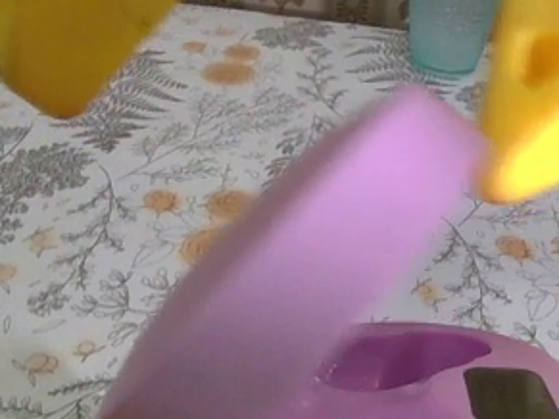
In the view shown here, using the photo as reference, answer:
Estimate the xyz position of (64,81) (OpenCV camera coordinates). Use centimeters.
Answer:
(-3.1, -1.9, 11.5)

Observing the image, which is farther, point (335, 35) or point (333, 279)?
point (335, 35)

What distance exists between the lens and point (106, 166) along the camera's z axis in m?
0.474

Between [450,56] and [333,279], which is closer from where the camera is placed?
[333,279]

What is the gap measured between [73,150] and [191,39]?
19.0 cm

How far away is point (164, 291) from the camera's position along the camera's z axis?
38.0cm

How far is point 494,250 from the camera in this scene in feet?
1.340

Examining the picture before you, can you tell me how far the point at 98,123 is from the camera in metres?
0.518

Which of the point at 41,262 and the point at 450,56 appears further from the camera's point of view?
the point at 450,56

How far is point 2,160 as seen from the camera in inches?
18.75

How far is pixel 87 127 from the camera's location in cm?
51.2

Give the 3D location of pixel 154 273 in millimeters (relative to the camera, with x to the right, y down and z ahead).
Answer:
(-61, 32, 392)

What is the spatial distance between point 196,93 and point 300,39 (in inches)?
5.27

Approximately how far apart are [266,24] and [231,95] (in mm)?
145

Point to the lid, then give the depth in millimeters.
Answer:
[294, 289], 57 millimeters

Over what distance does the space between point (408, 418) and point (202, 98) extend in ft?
1.629

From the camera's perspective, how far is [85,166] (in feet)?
1.554

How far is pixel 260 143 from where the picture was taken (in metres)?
0.501
